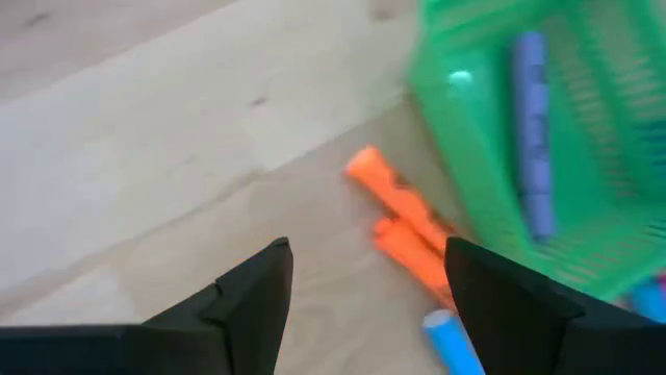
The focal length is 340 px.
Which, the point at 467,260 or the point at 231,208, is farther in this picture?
the point at 231,208

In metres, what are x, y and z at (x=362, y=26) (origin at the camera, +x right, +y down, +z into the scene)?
(0.016, -0.096, 0.196)

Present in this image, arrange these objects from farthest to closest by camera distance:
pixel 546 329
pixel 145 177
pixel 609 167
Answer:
1. pixel 609 167
2. pixel 145 177
3. pixel 546 329

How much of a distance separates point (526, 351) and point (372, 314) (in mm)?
128

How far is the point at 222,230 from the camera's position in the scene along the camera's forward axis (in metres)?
0.180

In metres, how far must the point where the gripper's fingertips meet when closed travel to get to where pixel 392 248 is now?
0.080

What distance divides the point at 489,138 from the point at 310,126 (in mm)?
108

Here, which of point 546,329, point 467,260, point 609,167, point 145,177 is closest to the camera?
point 546,329

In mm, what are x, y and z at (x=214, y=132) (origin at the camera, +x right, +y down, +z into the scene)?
(-65, -31, 182)

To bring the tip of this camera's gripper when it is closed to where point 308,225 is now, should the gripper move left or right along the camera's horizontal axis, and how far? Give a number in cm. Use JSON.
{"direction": "left", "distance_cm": 2.5}

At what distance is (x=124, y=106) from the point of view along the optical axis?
17.6 centimetres

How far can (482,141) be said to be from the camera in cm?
14.9

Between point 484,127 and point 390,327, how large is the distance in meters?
0.131

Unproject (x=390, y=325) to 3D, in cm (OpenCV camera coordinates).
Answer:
(3.1, 7.7, 19.2)

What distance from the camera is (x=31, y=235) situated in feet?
0.547

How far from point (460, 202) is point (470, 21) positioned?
98mm

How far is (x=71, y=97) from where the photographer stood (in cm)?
17.2

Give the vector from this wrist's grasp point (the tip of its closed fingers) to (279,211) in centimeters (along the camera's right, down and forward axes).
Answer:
(-4.1, -0.8, 7.6)

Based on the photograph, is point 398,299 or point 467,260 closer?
point 467,260

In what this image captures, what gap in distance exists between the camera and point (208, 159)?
18.1cm

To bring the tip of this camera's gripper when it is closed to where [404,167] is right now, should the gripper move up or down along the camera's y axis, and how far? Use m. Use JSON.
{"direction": "up", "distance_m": 0.033}

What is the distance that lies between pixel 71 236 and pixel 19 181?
0.121 ft

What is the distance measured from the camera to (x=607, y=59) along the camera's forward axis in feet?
0.600

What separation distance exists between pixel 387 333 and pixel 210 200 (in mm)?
123

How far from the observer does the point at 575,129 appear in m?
0.209

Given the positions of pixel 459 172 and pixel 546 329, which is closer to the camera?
pixel 546 329

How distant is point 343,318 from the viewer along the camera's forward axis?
0.617ft
